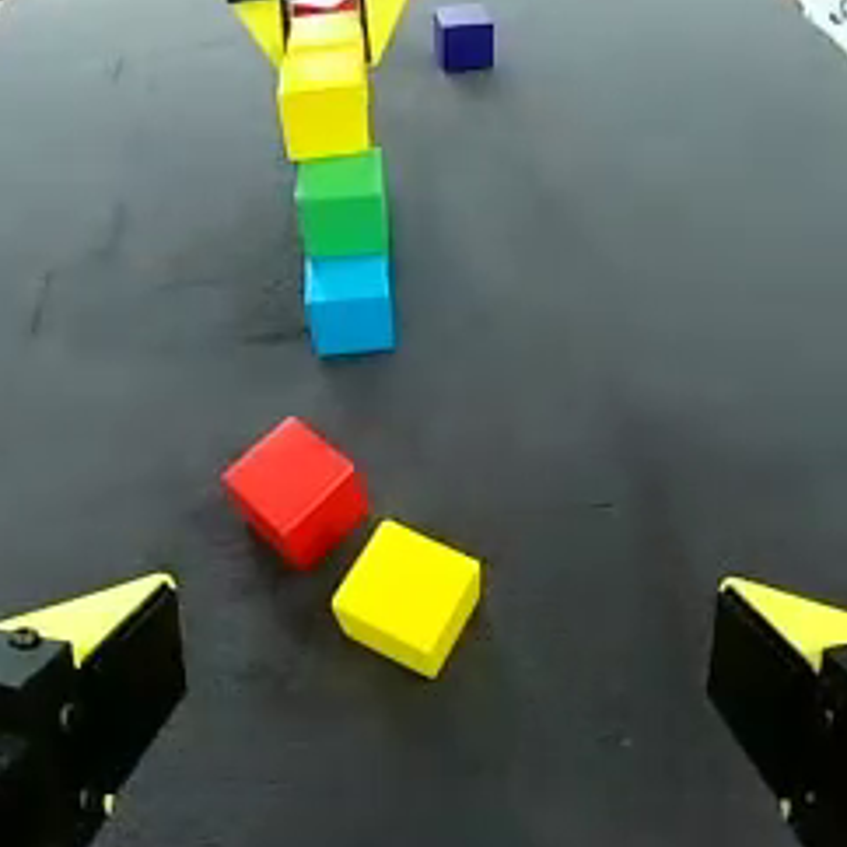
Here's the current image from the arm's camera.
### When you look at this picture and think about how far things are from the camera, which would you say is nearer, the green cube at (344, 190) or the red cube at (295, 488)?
The red cube, by the look of it.

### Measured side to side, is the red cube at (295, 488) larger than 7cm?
Nope

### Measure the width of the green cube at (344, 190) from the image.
roughly 3.0cm

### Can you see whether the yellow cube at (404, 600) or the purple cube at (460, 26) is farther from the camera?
The purple cube, by depth.

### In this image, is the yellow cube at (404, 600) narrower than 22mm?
Nope

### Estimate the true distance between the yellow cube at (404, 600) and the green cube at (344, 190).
roughly 14.0cm

